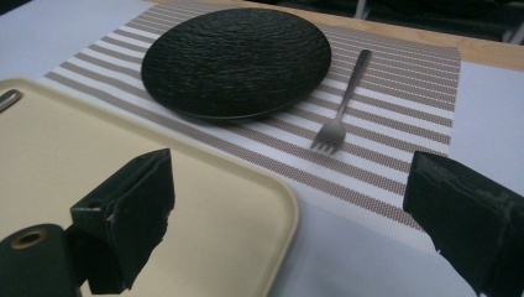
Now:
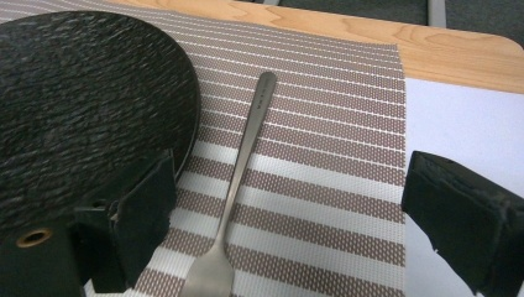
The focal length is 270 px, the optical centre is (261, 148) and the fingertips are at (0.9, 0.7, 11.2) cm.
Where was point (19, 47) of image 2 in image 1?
[225, 24]
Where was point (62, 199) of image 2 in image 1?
[253, 89]
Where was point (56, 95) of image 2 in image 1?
[244, 47]
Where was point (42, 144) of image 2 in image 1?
[237, 67]
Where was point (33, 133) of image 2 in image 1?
[233, 62]
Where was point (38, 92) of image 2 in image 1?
[234, 45]
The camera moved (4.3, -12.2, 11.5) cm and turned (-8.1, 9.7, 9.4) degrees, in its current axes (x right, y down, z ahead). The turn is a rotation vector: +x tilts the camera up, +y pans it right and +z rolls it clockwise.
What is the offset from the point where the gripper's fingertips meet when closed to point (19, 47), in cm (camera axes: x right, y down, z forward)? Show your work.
Match in image 1: (225, 24)
Lens distortion: small
Corrected for the turn = (225, 24) rotated by (8.1, -9.7, -9.4) degrees = (146, -20)
Disparity in x = 146 - 19 = 127 px
Pixels from centre = 146 - 261 = -115 px
Depth = (focal length * move right - pixels from centre * move ahead) / disparity = (270 * 4.3 - (-115) * 11.5) / 127 = (1161 - (-1322.5)) / 127 = 2483.5 / 127 = 19.6 cm
Right of the camera: about -17.8 cm
Down from the camera: about -7.3 cm
Offset = (right, down, depth) - fingertips = (-17.8, -7.3, 19.6) - (0.9, 0.7, 11.2) = (-18.7, -8.0, 8.4) cm
Between the fingers? no
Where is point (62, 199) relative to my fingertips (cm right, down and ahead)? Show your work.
Match in image 1: (253, 89)
Lens distortion: small
Corrected for the turn = (253, 89) rotated by (8.1, -9.7, -9.4) degrees = (192, 52)
Disparity in y = 52 - 199 = -147 px
Pixels from centre = 52 - 148 = -96 px
Depth = (focal length * move down - pixels from centre * move ahead) / disparity = (270 * (-12.2) - (-96) * 11.5) / (-147) = (-3294 - (-1104)) / (-147) = -2190 / (-147) = 14.9 cm
Right of the camera = (x - centre x) * depth / focal length = (62 - 261) * 14.9 / 270 = -11.0 cm
Down from the camera = (y - centre y) * depth / focal length = (199 - 148) * 14.9 / 270 = 2.8 cm
Offset = (right, down, depth) - fingertips = (-11.0, 2.8, 14.9) - (0.9, 0.7, 11.2) = (-11.9, 2.1, 3.7) cm
Between the fingers? no
